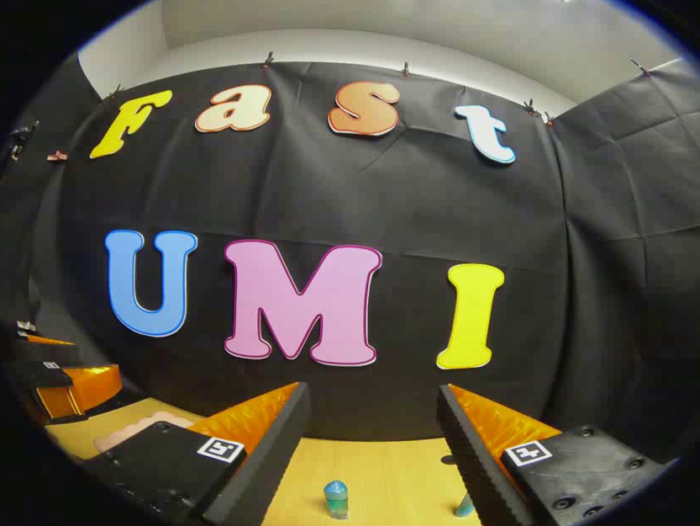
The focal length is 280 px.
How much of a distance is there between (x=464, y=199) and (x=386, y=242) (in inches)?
10.20

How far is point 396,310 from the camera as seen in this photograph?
58.4 centimetres

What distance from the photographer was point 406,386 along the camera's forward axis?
1.896ft

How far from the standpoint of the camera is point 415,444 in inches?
23.03

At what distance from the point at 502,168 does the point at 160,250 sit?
98.8cm

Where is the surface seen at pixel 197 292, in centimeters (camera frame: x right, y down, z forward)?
(-36.8, 7.7, 56.7)

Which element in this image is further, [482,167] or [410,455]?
[482,167]

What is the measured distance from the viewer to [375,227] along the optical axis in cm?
60.7

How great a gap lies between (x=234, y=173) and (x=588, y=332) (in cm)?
110.4

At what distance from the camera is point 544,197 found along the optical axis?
678 mm

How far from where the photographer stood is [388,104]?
69.8 centimetres

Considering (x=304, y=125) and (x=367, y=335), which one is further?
(x=304, y=125)

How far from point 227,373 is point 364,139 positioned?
778 millimetres

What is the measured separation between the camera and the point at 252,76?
65.2 centimetres

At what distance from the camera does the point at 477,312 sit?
59.2 cm

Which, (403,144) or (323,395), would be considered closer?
(323,395)

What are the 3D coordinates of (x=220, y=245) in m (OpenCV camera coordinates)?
(-0.305, -0.047, 0.581)

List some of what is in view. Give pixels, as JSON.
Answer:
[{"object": "table", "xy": [389, 479]}, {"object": "small blue-green bottle", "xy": [336, 499]}]
